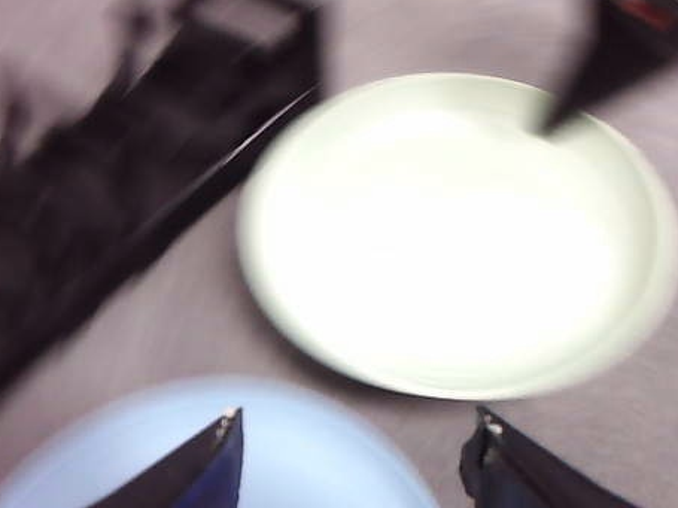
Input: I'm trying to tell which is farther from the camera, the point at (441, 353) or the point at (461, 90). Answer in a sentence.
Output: Of the point at (441, 353) and the point at (461, 90), the one sitting further away is the point at (461, 90).
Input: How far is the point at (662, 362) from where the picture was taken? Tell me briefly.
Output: The point at (662, 362) is at a depth of 33.7 cm.
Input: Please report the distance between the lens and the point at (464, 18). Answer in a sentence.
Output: The distance from the camera to the point at (464, 18) is 56.5 cm.
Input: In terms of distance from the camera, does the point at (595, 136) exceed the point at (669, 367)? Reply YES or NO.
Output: YES.
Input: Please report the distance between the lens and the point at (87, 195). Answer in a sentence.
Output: Relative to the camera, the point at (87, 195) sits at a depth of 39.3 cm.
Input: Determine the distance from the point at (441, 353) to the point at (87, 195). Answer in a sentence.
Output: The point at (87, 195) lies at a distance from the point at (441, 353) of about 21.8 cm.
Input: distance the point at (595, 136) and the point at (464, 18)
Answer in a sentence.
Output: In the real scene, the point at (595, 136) and the point at (464, 18) are separated by 19.1 cm, point to point.
